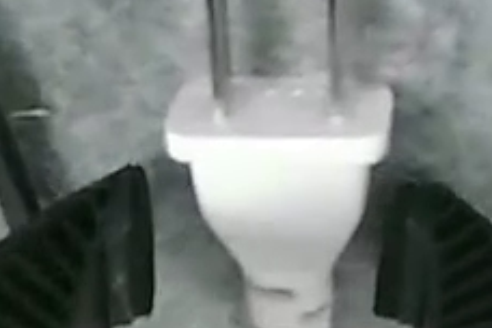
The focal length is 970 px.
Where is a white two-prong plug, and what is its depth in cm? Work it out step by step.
Pixel: (279, 152)
Opposite edges: (166, 144), (366, 199)
Apparent size = √((366 - 166)² + (199 - 144)²) = 207 px
True size ≈ 2.3 cm
Depth = focal length · true size / apparent size = 970 · 2.3 / 207 = 10.8 cm
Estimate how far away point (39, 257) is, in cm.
10.4
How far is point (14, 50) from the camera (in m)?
0.117
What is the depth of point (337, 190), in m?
0.107
